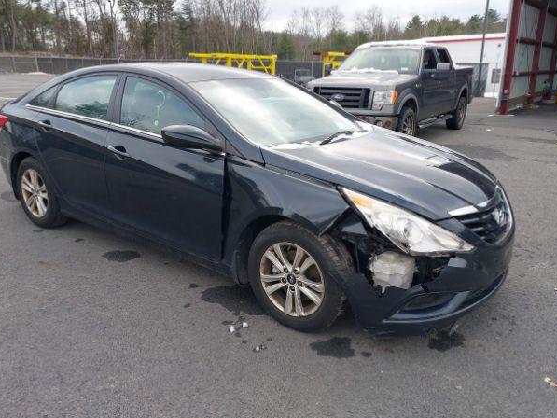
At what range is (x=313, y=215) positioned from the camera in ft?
9.12

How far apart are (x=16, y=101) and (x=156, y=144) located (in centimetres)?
238

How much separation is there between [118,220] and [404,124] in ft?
21.0

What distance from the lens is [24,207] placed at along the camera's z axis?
4.90 m

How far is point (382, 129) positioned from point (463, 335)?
6.52 feet

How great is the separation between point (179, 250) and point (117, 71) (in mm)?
1643

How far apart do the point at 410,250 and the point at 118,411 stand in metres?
1.69

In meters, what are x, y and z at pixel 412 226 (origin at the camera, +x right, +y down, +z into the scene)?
(0.73, 0.09, 2.65)

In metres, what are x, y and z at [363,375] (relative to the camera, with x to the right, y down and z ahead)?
(0.47, 0.91, 2.67)

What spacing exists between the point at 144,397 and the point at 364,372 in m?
1.18

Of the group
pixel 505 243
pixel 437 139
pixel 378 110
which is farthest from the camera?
pixel 437 139

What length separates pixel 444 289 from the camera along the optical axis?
2661 mm

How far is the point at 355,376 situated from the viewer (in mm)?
2654

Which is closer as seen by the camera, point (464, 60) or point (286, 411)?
point (286, 411)

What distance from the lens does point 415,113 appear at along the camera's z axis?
920cm

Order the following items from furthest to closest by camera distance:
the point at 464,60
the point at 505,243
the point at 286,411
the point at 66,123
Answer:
the point at 464,60 > the point at 66,123 > the point at 505,243 > the point at 286,411

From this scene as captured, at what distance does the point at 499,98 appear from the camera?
16226mm

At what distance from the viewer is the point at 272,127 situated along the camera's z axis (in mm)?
3532

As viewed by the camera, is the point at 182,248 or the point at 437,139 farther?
the point at 437,139

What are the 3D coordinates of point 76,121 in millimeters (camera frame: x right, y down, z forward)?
(-1736, -752, 4138)

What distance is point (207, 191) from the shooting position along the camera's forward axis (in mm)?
3242

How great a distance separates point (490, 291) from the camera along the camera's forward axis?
2.90 m

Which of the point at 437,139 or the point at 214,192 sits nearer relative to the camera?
the point at 214,192
